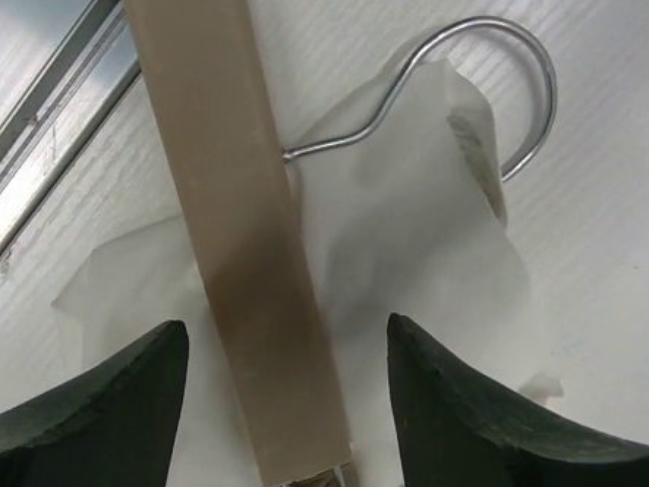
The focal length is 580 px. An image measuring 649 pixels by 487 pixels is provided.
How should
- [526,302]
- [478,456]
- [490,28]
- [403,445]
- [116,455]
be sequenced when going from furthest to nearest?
[526,302], [490,28], [403,445], [116,455], [478,456]

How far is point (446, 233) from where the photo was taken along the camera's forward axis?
0.157 metres

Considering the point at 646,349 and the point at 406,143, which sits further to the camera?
the point at 646,349

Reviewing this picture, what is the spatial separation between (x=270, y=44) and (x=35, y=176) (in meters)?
0.077

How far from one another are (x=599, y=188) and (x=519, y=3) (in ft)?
0.188

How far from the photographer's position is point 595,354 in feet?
0.604

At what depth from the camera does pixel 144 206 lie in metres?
0.167

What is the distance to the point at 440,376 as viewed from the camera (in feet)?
0.326

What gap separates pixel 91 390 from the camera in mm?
93

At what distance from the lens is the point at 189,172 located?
14.7 cm

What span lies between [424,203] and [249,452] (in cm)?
9.2

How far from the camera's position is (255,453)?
0.562ft

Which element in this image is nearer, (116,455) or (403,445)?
(116,455)

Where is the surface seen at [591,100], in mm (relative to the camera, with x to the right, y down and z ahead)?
(74, -40, 163)

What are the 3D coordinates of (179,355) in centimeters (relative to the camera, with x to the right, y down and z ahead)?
(-3.5, 2.7, 13.8)

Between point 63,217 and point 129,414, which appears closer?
point 129,414

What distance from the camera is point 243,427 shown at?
171 mm

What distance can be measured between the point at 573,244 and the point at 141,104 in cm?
13.2

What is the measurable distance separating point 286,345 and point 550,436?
9.7 centimetres

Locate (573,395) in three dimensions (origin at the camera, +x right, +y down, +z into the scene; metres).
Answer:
(0.080, 0.049, 0.188)

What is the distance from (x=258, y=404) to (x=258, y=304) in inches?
1.22

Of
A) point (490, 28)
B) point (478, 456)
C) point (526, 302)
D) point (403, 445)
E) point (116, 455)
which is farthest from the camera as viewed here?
point (526, 302)

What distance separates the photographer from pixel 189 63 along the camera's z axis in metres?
0.140
